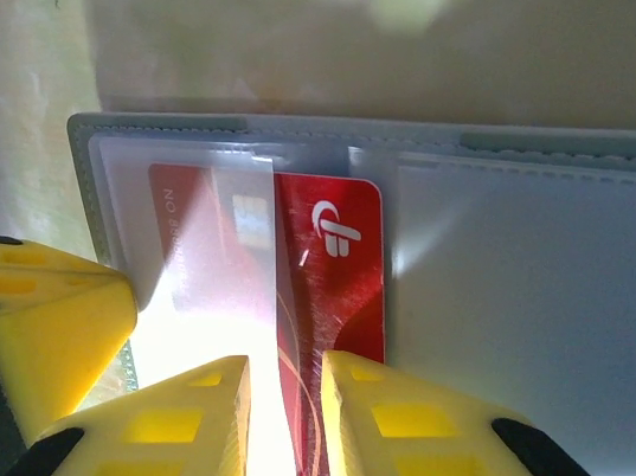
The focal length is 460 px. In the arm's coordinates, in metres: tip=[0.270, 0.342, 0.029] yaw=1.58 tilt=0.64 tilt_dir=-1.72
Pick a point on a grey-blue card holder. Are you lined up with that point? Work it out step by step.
Grey-blue card holder: at (512, 301)
Going straight down, the gripper lands at: (304, 358)
Error right in the picture ≈ 0.036 m
Error up in the picture ≈ 0.024 m
Picture right, in the arm's axes = (cos(yaw), sin(yaw)) = (cos(1.58), sin(1.58)) = (-0.009, 1.000)
Picture up, in the arm's axes = (-sin(yaw), cos(yaw)) = (-1.000, -0.009)
Move = error right * picture right + error up * picture up = 0.036 * (-0.009, 1.000) + 0.024 * (-1.000, -0.009) = (-0.024, 0.036) m
Goal = tip + move = (0.270, 0.342) + (-0.024, 0.036) = (0.246, 0.378) m
Length of the move = sqrt((-0.024)^2 + 0.036^2) = 0.043 m
Lined up (within 0.02 m)? 0.043 >= 0.02, so no
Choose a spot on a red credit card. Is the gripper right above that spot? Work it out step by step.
Red credit card: at (340, 265)
Going straight down, the gripper lands at: (304, 358)
Error right in the picture ≈ 0.008 m
Error up in the picture ≈ 0.025 m
Picture right, in the arm's axes = (cos(yaw), sin(yaw)) = (cos(1.58), sin(1.58)) = (-0.009, 1.000)
Picture up, in the arm's axes = (-sin(yaw), cos(yaw)) = (-1.000, -0.009)
Move = error right * picture right + error up * picture up = 0.008 * (-0.009, 1.000) + 0.025 * (-1.000, -0.009) = (-0.025, 0.008) m
Goal = tip + move = (0.270, 0.342) + (-0.025, 0.008) = (0.245, 0.350) m
Length of the move = sqrt((-0.025)^2 + 0.008^2) = 0.026 m
Lined up (within 0.02 m)? 0.026 >= 0.02, so no
